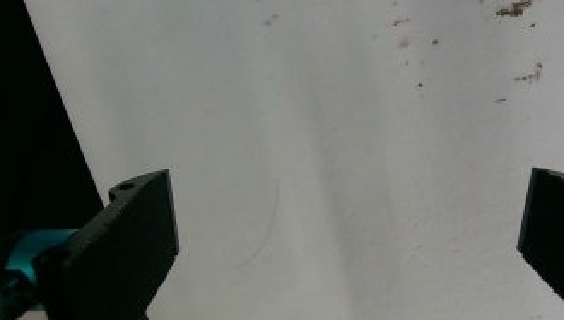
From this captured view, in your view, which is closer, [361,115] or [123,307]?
[123,307]

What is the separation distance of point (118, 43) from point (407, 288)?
20.7 centimetres

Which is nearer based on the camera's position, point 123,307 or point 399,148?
point 123,307

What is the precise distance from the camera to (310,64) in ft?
0.624

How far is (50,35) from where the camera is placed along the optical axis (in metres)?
0.205

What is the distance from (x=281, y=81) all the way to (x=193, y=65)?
4.7cm

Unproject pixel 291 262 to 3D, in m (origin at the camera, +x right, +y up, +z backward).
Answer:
(0.006, -0.059, -0.213)

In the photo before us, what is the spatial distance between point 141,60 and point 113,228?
14.6 centimetres

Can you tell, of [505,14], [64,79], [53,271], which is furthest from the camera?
[64,79]

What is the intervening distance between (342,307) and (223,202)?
9.2 centimetres

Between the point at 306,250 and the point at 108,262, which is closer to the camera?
the point at 108,262

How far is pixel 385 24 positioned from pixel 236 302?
175 millimetres

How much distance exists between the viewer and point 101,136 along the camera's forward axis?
0.697 ft

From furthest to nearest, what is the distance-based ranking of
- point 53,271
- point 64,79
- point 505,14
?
point 64,79, point 505,14, point 53,271

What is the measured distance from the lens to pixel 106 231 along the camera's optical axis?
0.247ft

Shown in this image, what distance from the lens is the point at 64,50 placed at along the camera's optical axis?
0.205 metres

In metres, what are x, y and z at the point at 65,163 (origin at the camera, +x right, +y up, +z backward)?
(-0.185, -0.003, -0.330)

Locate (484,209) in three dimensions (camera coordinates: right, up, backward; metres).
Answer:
(0.110, -0.027, -0.194)

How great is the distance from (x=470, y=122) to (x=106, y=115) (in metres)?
0.195

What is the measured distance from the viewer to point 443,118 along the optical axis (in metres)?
0.187

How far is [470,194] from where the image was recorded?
19.3cm

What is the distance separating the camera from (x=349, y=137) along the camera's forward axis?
195mm

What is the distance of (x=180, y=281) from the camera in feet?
0.735
